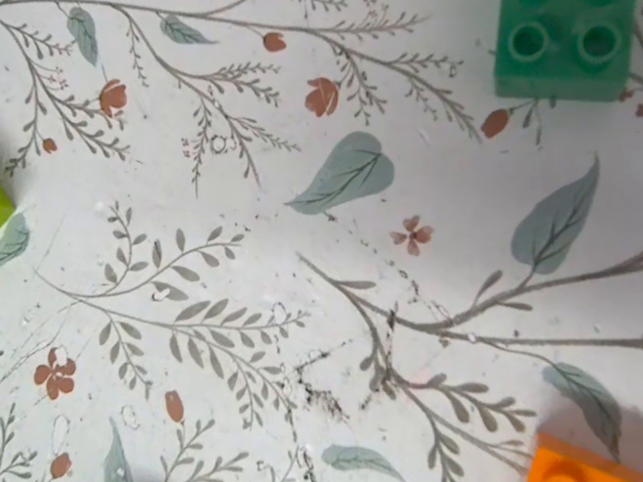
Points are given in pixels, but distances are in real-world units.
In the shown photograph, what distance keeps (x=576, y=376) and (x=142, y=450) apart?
0.137 meters

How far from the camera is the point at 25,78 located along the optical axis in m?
0.241

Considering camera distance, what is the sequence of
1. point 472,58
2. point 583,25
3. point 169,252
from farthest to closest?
1. point 169,252
2. point 472,58
3. point 583,25

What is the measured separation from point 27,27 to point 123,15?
4.3 cm

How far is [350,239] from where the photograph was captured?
20.3 centimetres

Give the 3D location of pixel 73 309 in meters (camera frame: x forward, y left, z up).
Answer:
(0.230, 0.090, -0.023)

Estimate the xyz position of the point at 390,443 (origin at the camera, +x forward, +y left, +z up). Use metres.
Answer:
(0.197, -0.019, -0.055)

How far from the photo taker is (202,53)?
0.221m

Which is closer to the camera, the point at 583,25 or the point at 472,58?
the point at 583,25

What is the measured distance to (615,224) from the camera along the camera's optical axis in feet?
0.603

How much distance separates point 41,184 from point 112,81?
0.149 feet

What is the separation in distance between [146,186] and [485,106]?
114 mm

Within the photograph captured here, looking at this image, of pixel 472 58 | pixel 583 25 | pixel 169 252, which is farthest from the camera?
pixel 169 252

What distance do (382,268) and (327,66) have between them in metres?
0.063

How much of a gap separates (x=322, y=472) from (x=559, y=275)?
3.46 inches

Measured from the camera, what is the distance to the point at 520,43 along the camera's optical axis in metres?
0.172

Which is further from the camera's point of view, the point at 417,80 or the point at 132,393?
the point at 132,393

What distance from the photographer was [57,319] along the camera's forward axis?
0.761ft

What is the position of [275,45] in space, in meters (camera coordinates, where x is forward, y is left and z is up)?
(0.214, 0.016, 0.061)

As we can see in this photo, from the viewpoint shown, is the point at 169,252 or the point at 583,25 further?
the point at 169,252

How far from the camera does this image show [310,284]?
0.677 feet

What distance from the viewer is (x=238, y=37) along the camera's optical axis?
8.58 inches

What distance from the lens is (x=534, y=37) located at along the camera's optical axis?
0.171 metres
